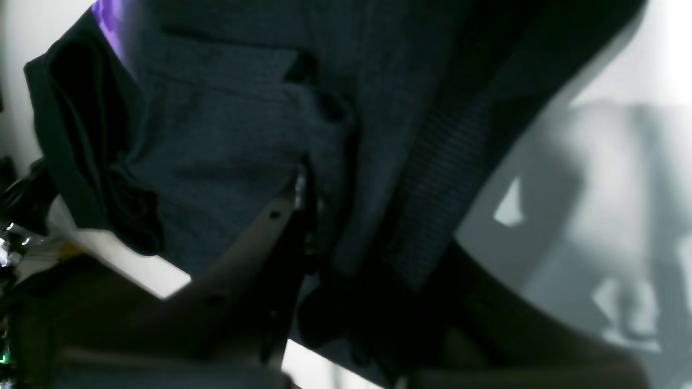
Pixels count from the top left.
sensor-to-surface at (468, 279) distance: 6.5 centimetres.
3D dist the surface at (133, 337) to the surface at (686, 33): 13.0 centimetres.
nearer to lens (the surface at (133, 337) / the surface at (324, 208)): The surface at (133, 337).
